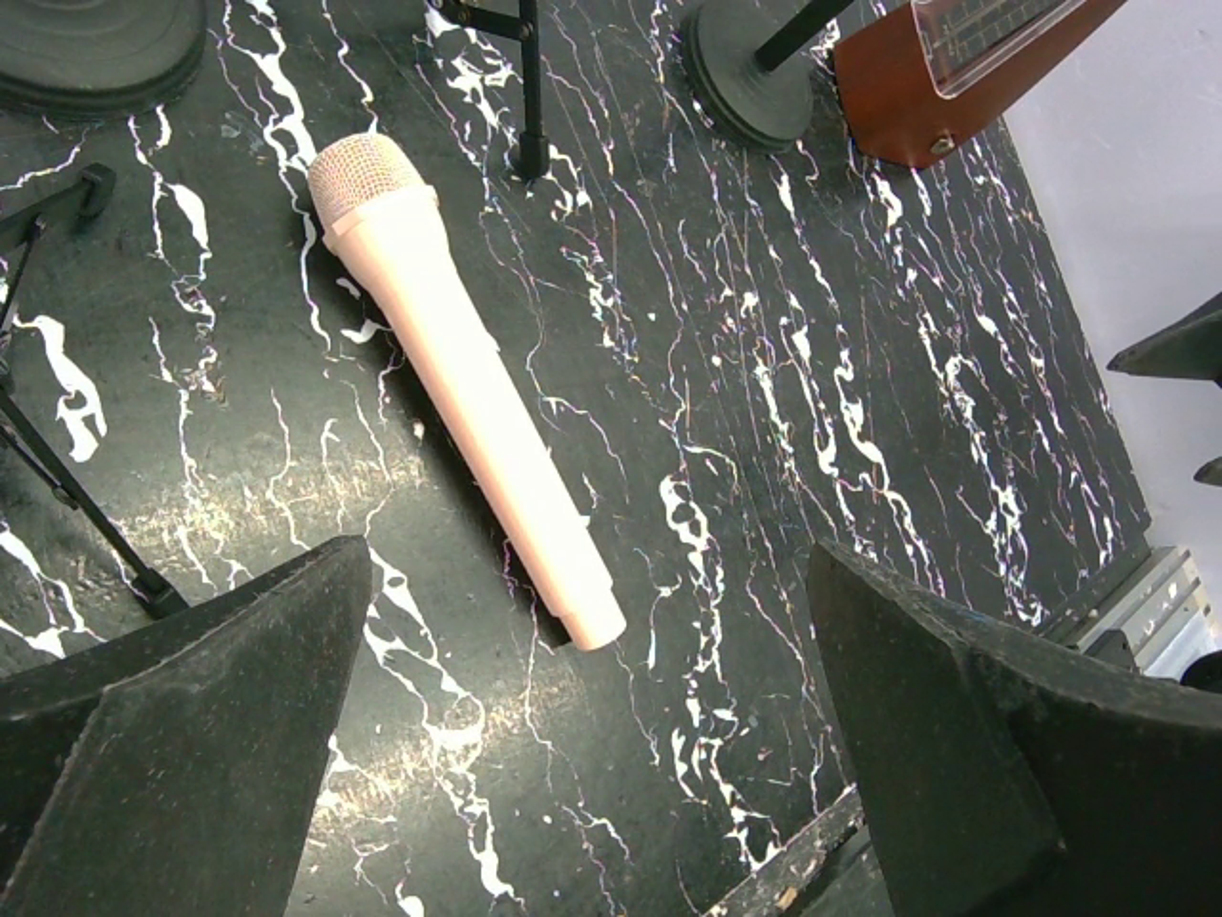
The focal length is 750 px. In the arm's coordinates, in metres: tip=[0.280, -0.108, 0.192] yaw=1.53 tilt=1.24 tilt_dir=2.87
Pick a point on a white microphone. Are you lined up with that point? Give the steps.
White microphone: pixel (375, 205)
Going straight down, the gripper lands at: (339, 622)
Gap right in the image ≈ -0.016 m (as if seen from straight overhead; perspective puts the point's pixel right of the landing spot)
Gap up in the image ≈ 0.153 m
Image right, in the arm's axes = (cos(yaw), sin(yaw)) = (cos(1.53), sin(1.53)) = (0.041, 0.999)
Image up, in the arm's axes = (-sin(yaw), cos(yaw)) = (-0.999, 0.041)
Move = gap right × image right + gap up × image up = -0.016 × (0.041, 0.999) + 0.153 × (-0.999, 0.041) = (-0.154, -0.010) m
Target = tip + move = (0.280, -0.108) + (-0.154, -0.010) = (0.126, -0.118) m
Distance to move = √((-0.154)² + (-0.010)²) = 0.154 m
Lined up (within 0.02 m)? 0.154 ≥ 0.02, so no
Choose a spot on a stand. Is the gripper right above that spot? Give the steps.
Stand: pixel (86, 199)
Going straight down, the gripper lands at: (339, 622)
Gap right in the image ≈ -0.108 m
Gap up in the image ≈ 0.138 m
Image right, in the arm's axes = (cos(yaw), sin(yaw)) = (cos(1.53), sin(1.53)) = (0.041, 0.999)
Image up, in the arm's axes = (-sin(yaw), cos(yaw)) = (-0.999, 0.041)
Move = gap right × image right + gap up × image up = -0.108 × (0.041, 0.999) + 0.138 × (-0.999, 0.041) = (-0.142, -0.102) m
Target = tip + move = (0.280, -0.108) + (-0.142, -0.102) = (0.138, -0.210) m
Distance to move = √((-0.142)² + (-0.102)²) = 0.175 m
Lined up (within 0.02 m)? 0.175 ≥ 0.02, so no
